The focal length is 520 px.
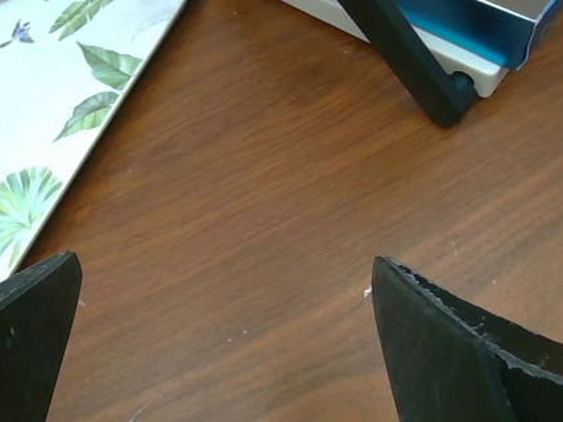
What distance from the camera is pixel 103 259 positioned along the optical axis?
0.322 meters

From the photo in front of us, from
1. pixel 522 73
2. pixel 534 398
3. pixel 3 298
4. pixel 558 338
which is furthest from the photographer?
pixel 522 73

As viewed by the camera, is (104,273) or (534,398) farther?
(104,273)

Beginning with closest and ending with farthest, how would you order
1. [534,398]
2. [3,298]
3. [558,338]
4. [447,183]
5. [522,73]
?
[534,398], [3,298], [558,338], [447,183], [522,73]

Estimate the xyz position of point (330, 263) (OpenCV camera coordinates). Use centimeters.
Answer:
(2.8, 3.0, 30.3)

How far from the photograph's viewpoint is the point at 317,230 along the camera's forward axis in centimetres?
31.2

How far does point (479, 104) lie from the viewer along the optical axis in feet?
1.077

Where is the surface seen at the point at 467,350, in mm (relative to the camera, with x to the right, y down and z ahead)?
(31, 23, 88)

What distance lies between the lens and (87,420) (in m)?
0.287

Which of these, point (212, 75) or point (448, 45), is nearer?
point (448, 45)

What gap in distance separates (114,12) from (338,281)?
0.277m

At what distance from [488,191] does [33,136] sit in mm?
308

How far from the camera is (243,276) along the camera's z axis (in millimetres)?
307

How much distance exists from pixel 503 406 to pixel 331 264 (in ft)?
0.740

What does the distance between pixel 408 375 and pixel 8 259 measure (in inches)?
11.41

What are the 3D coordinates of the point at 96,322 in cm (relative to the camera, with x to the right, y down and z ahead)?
(-11.2, 6.7, 30.7)

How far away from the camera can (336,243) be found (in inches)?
12.08

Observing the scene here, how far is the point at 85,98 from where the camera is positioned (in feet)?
1.200

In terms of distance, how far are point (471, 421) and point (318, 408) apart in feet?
0.655

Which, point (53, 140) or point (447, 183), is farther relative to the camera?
point (53, 140)

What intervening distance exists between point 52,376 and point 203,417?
169mm

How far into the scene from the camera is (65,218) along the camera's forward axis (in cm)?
33.7

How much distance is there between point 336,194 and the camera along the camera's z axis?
1.044 ft
